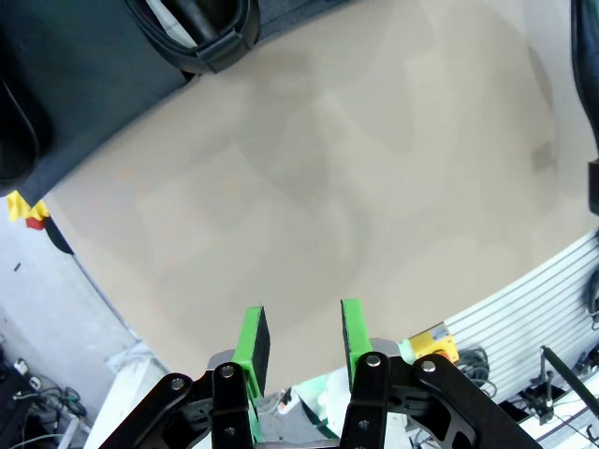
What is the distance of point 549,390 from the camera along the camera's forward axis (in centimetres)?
61.7

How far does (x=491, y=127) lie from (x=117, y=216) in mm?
427

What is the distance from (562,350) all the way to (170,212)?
95.6cm

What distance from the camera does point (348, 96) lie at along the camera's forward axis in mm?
307

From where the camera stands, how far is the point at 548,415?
0.62 m

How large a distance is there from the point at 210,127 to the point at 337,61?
0.454 ft

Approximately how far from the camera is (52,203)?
1.085 ft

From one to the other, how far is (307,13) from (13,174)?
10.33 inches

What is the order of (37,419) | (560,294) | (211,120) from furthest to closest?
(37,419) > (560,294) > (211,120)

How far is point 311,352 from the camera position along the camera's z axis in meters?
0.42

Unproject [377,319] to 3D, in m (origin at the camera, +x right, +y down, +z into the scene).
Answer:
(0.096, 0.112, 0.408)

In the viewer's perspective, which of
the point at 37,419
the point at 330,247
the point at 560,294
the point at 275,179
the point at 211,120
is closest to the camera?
the point at 211,120

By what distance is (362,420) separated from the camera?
77 mm

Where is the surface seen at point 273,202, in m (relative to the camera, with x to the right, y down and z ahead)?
(-0.028, -0.028, 0.345)

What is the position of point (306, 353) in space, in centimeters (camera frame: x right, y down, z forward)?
(0.7, 16.1, 42.5)

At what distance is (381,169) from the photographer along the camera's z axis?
1.103 feet

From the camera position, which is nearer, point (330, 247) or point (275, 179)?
point (275, 179)

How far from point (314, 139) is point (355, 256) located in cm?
13.6

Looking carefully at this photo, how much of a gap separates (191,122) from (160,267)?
169 mm

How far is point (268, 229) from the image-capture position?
35.6 cm

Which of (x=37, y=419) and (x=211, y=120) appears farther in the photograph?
(x=37, y=419)

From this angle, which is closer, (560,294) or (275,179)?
(275,179)

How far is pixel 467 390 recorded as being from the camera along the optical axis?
0.08 metres
